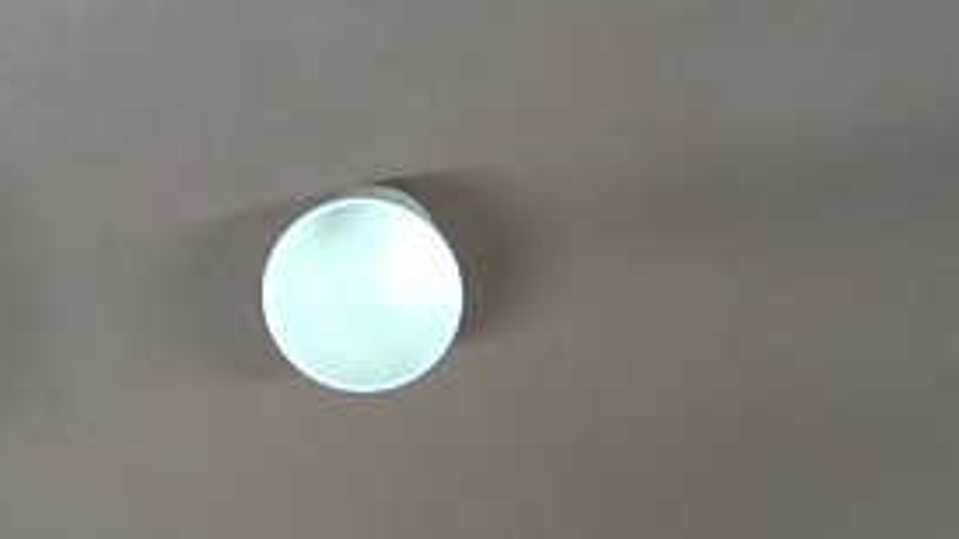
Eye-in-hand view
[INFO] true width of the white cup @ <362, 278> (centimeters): 7.6
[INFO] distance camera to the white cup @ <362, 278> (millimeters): 532
